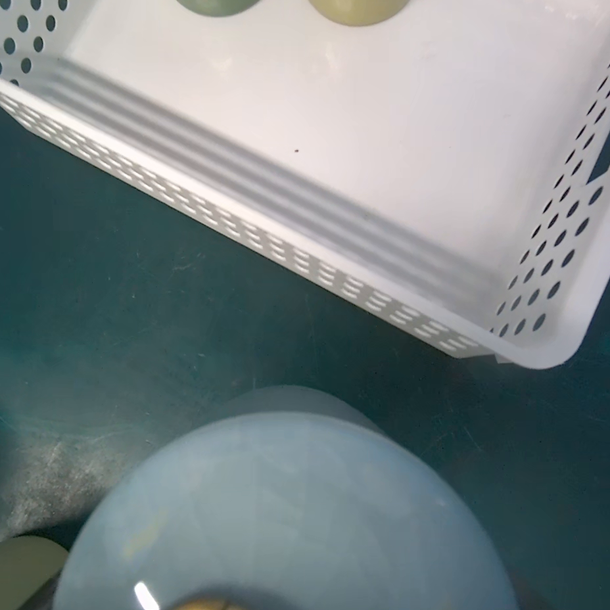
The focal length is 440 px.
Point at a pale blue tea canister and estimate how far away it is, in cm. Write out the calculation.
Pixel: (286, 545)
Edges: (61, 576), (507, 576)
Apparent size = 507 − 61 = 446 px
True size ≈ 7.6 cm
Depth = focal length × true size / apparent size = 440 × 7.6 / 446 = 7.5 cm
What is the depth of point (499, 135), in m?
0.273
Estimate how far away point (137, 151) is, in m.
0.196
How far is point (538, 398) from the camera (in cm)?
25.7
